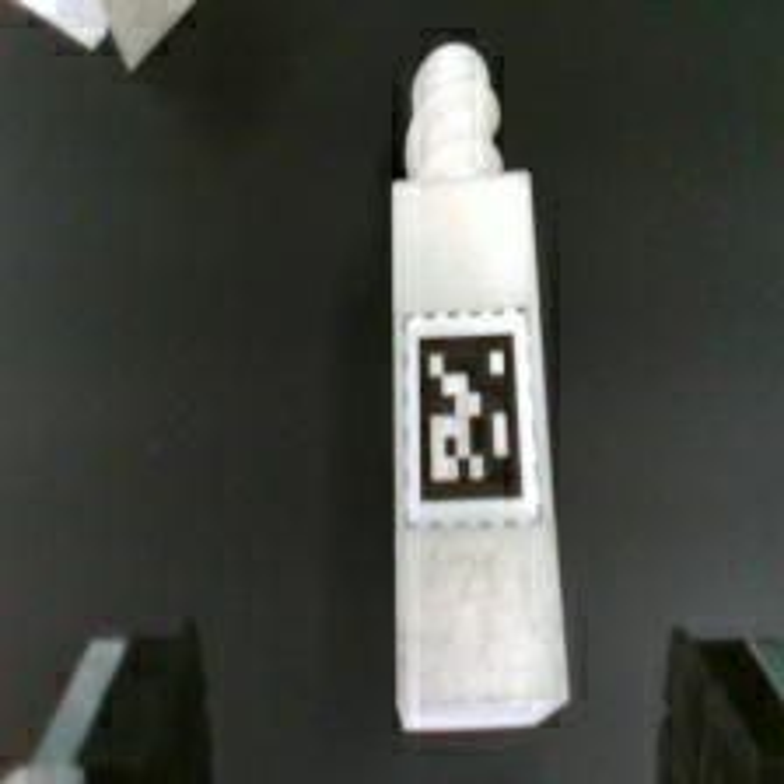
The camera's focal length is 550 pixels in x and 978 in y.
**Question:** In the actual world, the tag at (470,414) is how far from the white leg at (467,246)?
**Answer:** Roughly 0.022 m.

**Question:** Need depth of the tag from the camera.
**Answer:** Roughly 0.105 m.

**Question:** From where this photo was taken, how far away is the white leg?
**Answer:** Roughly 0.116 m.

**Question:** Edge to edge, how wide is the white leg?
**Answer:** Roughly 0.029 m.

